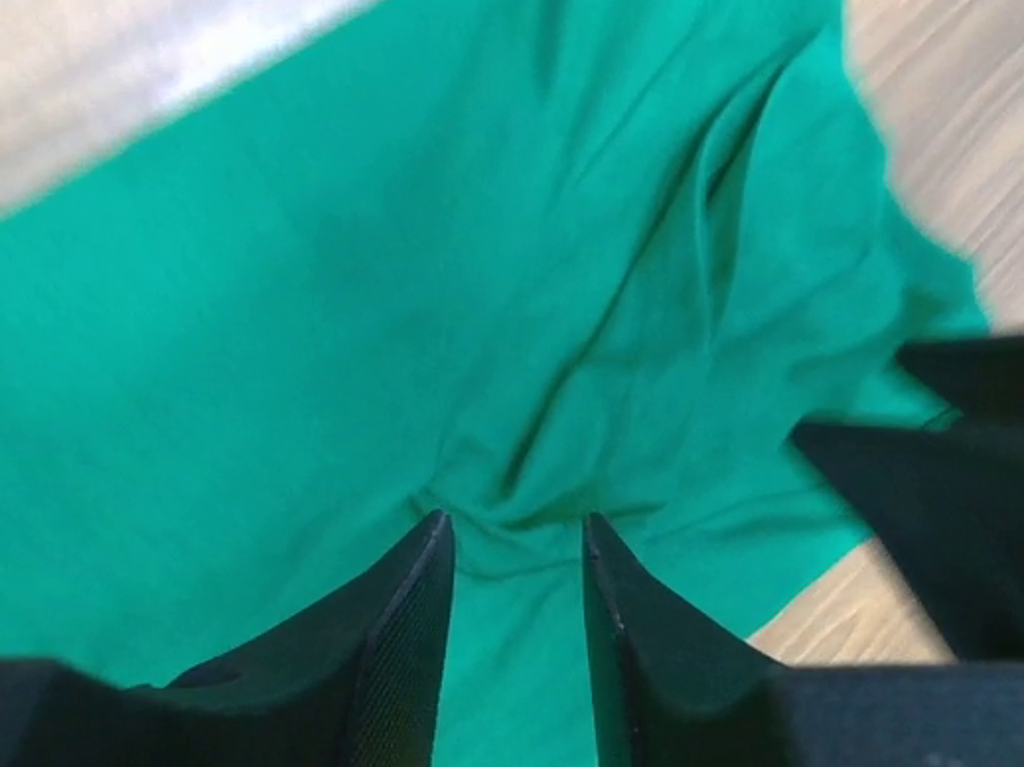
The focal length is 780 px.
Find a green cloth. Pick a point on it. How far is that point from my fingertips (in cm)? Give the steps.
Where the fingertips would meet: at (512, 527), depth ≈ 14.9 cm
Green cloth: at (525, 257), depth ≈ 21.1 cm
Ahead = object depth - fingertip depth = 21.1 - 14.9 = 6.2 cm
Right of the fingertips ≈ 0.1 cm
Down from the fingertips ≈ -6.6 cm
Total distance = √(ahead² + right² + down²) = √(6.2² + 0.1² + (-6.6)²) = 9.1 cm
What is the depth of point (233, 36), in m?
0.175
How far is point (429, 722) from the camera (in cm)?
12.2
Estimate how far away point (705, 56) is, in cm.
21.0
